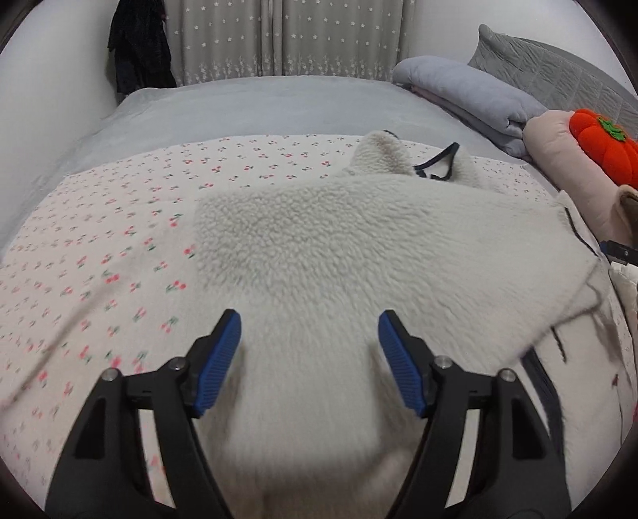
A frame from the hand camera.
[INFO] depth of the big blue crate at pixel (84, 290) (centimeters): Not in the image
[INFO] measured depth of pixel (328, 163) (centimeters): 30.1
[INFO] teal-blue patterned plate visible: No
[INFO] folded grey blanket pixel: (471, 92)
[INFO] depth reading for pixel (242, 462) (centimeters): 8.3
